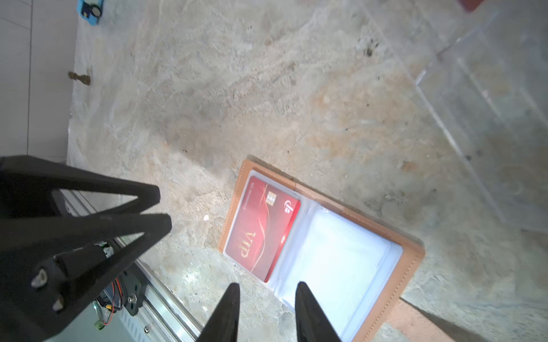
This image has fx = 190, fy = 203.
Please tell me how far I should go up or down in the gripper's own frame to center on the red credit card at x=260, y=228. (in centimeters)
down by 3.9 cm

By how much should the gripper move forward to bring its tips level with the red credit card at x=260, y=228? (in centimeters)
9.5 cm

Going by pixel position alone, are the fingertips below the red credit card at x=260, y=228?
yes

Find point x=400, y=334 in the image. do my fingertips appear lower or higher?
higher

